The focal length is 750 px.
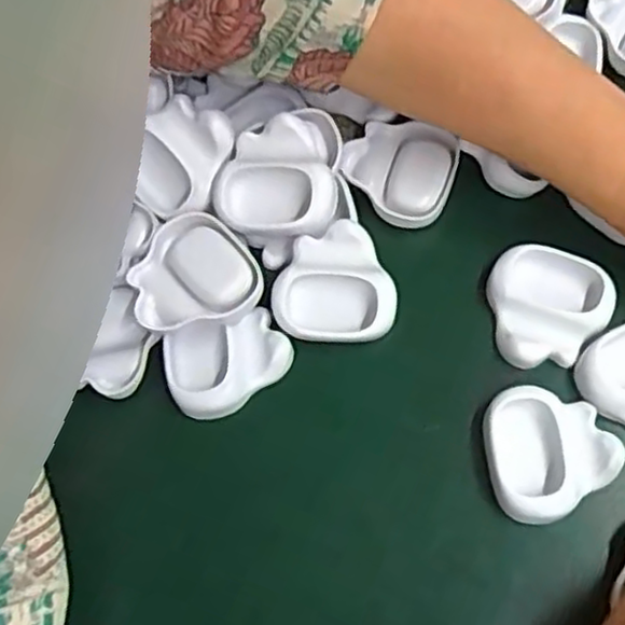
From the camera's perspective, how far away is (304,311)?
1.238 ft

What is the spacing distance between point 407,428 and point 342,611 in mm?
90

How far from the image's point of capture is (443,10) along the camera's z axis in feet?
1.08

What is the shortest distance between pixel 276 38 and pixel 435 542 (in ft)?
0.81

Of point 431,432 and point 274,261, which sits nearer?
point 431,432

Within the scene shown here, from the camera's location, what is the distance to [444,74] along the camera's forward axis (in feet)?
1.11

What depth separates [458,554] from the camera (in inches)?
13.22

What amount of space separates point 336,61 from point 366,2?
0.04 metres

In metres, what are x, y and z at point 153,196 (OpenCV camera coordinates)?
(-0.084, -0.061, 0.399)

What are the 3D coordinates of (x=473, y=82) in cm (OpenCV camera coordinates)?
(7.3, -10.5, 33.8)

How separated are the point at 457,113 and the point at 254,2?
10.5 centimetres

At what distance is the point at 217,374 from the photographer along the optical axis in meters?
0.37

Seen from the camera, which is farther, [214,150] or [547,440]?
[214,150]

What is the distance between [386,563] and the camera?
0.34 metres

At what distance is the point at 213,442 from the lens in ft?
1.20

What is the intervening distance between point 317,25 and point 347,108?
9.1cm

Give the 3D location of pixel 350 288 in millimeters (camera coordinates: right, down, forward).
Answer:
(20, -12, 378)

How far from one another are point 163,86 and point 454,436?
239mm

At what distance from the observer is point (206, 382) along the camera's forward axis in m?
0.37

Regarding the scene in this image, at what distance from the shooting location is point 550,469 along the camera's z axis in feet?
1.11
